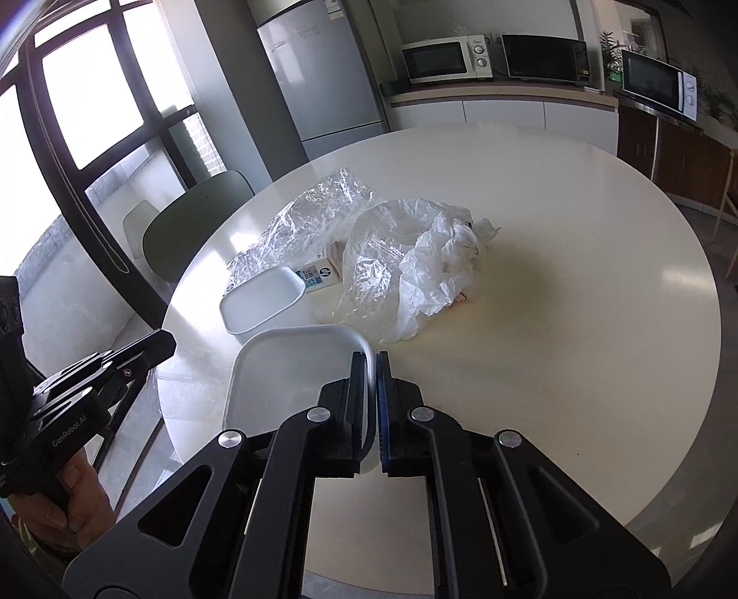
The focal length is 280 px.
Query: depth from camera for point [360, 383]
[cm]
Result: About 9.8 centimeters
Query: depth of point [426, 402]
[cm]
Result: About 16.3 centimeters
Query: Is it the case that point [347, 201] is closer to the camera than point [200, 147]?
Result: Yep
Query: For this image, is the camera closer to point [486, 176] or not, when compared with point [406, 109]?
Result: Yep
